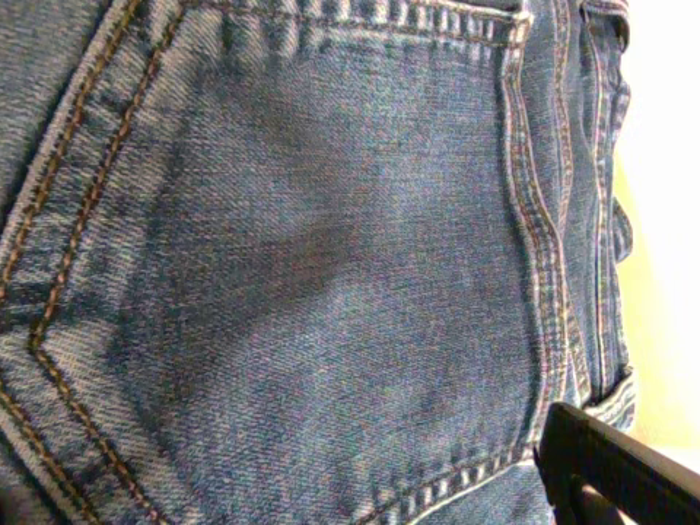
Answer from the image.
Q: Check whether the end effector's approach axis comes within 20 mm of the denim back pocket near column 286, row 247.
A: No
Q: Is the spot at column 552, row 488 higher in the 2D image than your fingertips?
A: No
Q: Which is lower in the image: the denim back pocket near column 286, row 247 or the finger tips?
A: The finger tips
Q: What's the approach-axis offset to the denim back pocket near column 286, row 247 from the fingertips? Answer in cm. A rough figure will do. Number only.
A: 2
